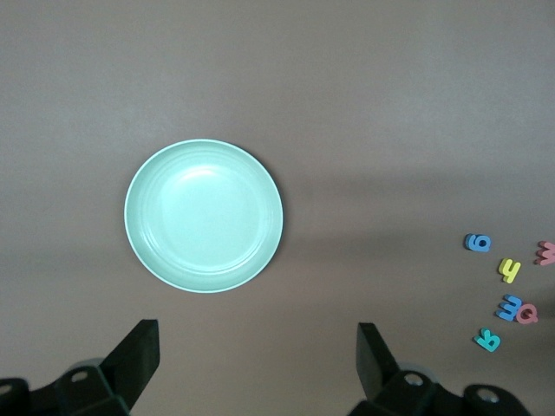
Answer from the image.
Prompt: what depth is pixel (58, 230) at
Response: approx. 443 mm

Prompt: how far away is pixel (477, 379) from the camera in this shot
Response: approx. 525 mm

Prompt: Depth to pixel (47, 212), please.
Response: approx. 438 mm

Prompt: What's the z-distance of pixel (186, 366) from the camera?
Response: approx. 489 mm

Prompt: What's the depth to pixel (167, 151)?
Response: approx. 411 mm

Prompt: Give the depth of pixel (235, 225) relative to the camera.
Response: approx. 452 mm

